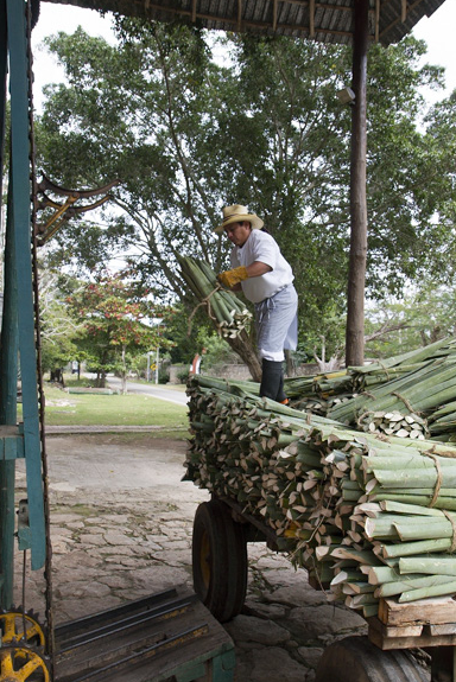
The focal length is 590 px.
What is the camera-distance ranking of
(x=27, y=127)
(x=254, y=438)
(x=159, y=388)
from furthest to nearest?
(x=159, y=388)
(x=254, y=438)
(x=27, y=127)

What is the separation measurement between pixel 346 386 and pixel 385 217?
8.44 metres

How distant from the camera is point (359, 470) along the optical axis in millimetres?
1925

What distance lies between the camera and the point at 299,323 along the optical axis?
10992 mm

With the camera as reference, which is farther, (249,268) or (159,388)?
(159,388)

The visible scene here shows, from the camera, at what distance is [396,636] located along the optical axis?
1.79 metres

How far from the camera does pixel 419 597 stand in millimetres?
1799

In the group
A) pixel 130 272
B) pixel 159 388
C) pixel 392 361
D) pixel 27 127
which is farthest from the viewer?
pixel 159 388

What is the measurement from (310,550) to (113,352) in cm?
2874

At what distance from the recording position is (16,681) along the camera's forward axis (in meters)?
2.28

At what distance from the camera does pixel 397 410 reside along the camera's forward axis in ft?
10.00

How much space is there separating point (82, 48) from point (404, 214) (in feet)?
22.6

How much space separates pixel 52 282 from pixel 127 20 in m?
17.7

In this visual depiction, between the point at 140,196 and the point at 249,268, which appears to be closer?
the point at 249,268

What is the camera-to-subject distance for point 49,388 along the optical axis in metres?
30.5

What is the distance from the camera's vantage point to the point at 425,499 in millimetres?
1951

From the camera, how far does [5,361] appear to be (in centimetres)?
286

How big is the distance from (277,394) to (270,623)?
5.07 ft

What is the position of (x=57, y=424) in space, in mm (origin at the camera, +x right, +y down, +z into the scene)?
(-4021, 1961, 13912)

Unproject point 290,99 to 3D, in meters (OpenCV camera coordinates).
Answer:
(1.14, -4.44, 10.81)

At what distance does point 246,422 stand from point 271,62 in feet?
30.5

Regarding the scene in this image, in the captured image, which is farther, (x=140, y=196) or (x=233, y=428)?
(x=140, y=196)

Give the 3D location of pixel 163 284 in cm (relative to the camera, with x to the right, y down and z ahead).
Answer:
(-132, -116, 1202)
